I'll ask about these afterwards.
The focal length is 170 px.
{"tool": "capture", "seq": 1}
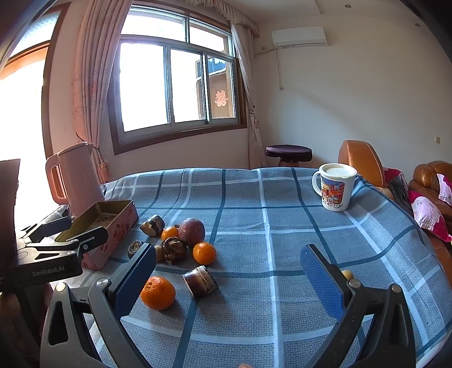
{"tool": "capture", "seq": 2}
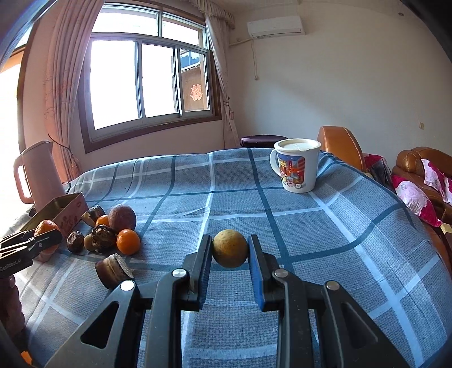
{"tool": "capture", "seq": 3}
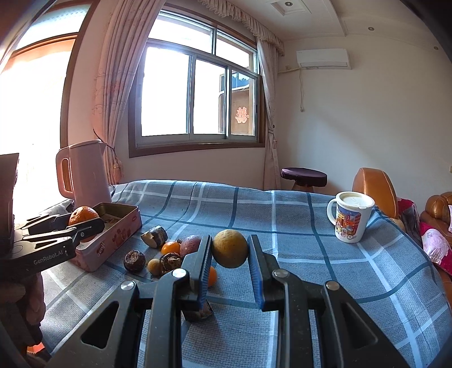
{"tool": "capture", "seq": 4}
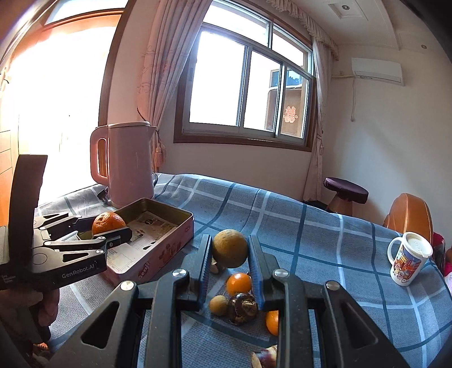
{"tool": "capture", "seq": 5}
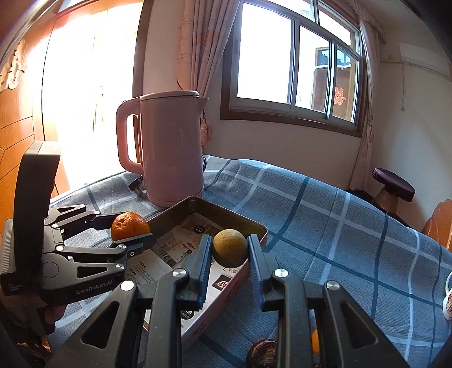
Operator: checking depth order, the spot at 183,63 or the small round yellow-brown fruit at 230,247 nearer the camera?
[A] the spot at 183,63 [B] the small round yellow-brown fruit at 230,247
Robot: [B]
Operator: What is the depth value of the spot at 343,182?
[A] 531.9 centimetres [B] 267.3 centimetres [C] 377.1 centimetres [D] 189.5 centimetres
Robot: [D]
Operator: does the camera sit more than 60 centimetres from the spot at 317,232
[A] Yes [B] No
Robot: [B]
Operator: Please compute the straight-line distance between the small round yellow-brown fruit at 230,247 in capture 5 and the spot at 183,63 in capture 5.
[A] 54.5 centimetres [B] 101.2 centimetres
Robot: [B]
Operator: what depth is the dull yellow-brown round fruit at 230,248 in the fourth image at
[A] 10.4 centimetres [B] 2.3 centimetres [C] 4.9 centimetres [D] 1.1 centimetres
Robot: [A]
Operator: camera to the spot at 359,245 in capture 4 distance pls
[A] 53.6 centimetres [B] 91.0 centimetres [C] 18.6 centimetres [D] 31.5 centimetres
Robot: [D]
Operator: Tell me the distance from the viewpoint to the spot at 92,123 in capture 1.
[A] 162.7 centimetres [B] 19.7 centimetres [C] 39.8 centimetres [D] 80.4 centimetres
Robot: [D]
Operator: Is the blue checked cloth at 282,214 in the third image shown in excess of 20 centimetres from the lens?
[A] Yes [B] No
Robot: [A]
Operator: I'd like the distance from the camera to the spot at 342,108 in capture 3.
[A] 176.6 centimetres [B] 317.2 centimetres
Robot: [A]
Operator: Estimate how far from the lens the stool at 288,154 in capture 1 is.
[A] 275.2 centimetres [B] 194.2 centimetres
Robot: [B]
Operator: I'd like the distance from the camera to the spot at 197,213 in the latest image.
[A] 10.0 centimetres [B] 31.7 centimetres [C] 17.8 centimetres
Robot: [B]
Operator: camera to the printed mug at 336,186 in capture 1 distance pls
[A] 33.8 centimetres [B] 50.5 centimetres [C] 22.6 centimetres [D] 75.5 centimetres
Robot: [A]
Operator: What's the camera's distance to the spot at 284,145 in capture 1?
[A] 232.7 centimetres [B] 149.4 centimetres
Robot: [A]
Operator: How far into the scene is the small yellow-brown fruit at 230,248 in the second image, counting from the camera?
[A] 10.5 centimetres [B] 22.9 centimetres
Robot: [A]
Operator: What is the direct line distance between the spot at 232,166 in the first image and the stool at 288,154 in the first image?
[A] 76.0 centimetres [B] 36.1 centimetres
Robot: [A]
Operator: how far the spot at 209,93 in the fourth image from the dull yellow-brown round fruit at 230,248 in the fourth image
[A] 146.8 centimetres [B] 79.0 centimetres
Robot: [A]
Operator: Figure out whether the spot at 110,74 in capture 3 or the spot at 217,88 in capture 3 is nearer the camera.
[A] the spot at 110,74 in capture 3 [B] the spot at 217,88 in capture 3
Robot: [A]
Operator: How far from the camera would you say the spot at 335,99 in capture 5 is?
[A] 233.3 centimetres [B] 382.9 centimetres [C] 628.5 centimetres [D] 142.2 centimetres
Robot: [D]
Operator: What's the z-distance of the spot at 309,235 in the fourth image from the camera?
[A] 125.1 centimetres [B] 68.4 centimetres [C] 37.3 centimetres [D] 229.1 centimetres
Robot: [C]
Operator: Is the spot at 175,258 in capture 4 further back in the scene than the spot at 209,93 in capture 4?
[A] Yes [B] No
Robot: [B]
